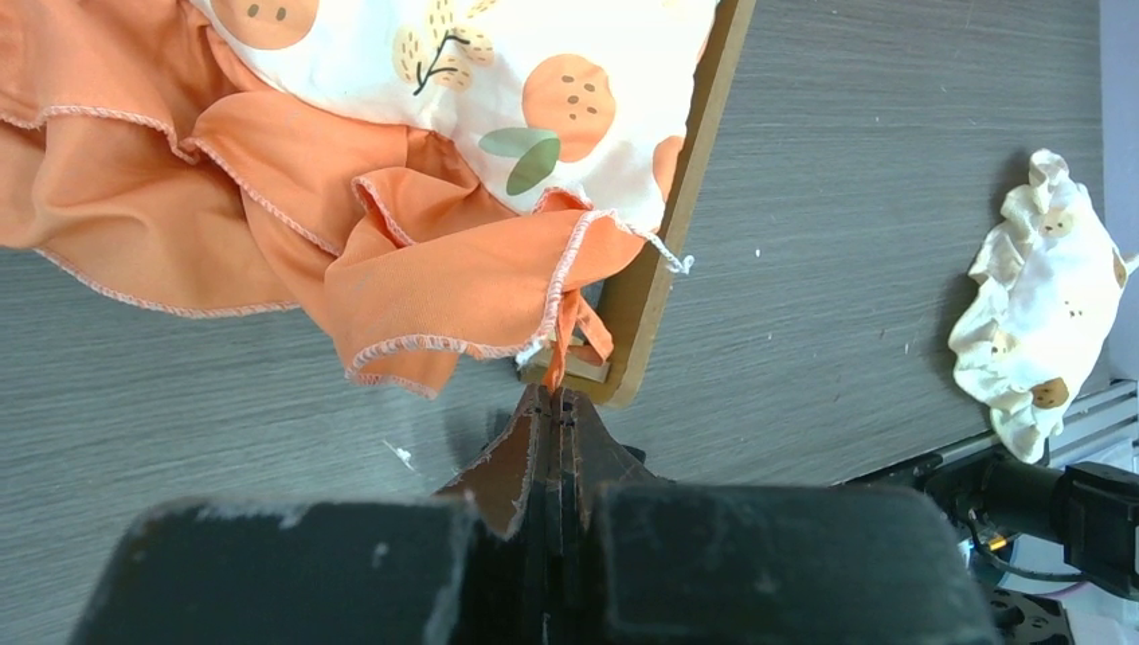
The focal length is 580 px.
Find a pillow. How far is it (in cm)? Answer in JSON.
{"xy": [1049, 272], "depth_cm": 51.3}
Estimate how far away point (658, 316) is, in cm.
25.2
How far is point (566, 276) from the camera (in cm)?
14.8
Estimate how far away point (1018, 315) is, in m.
0.501
